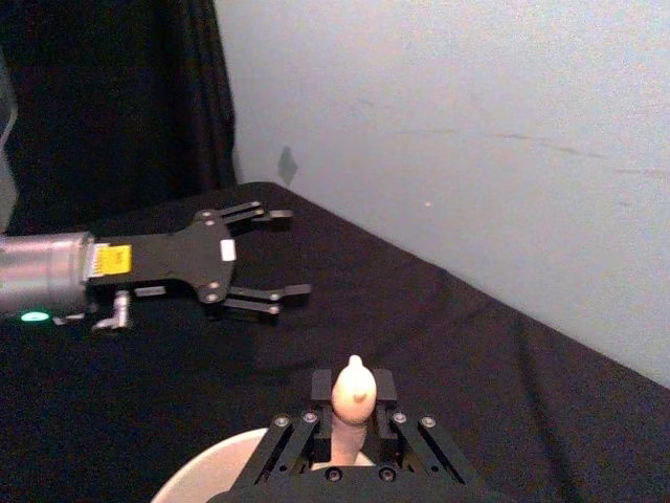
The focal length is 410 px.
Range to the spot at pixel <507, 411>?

Looks like 32.7 centimetres.

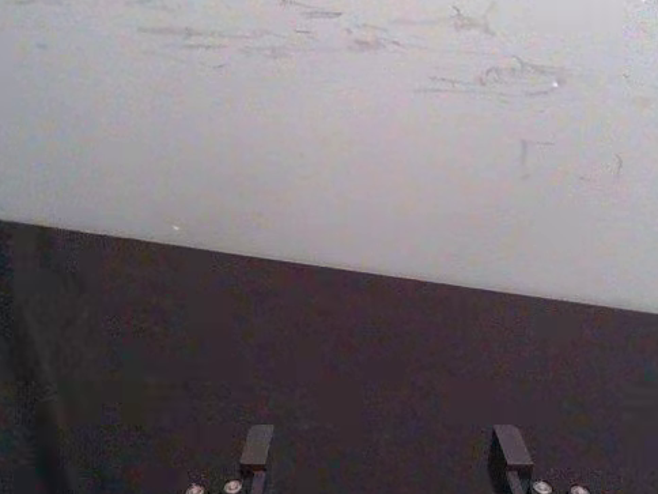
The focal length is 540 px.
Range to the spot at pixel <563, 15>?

Looks like 31.0 centimetres.

